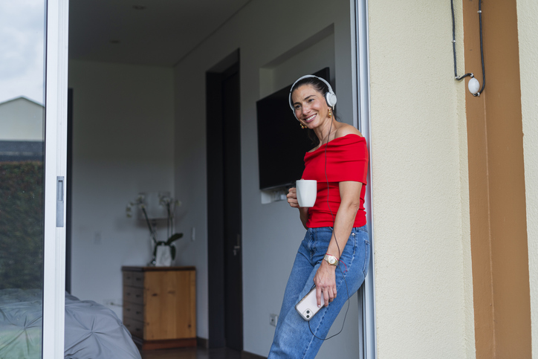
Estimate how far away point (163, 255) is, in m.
5.57
